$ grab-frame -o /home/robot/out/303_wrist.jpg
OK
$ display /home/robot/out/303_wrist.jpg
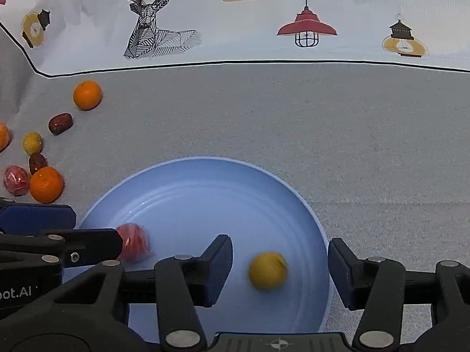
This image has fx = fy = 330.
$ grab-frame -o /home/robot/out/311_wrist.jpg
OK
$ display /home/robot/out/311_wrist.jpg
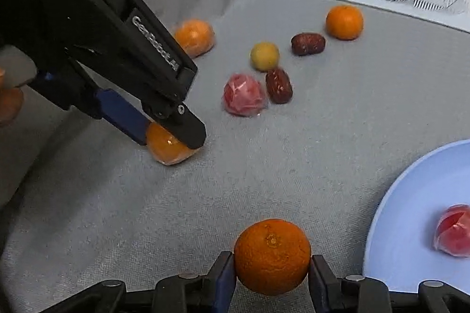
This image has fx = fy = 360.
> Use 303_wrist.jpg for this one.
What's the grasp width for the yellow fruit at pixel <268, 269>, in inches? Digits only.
1.0
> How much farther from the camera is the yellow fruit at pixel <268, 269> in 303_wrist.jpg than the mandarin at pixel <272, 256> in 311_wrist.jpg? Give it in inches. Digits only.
2.8
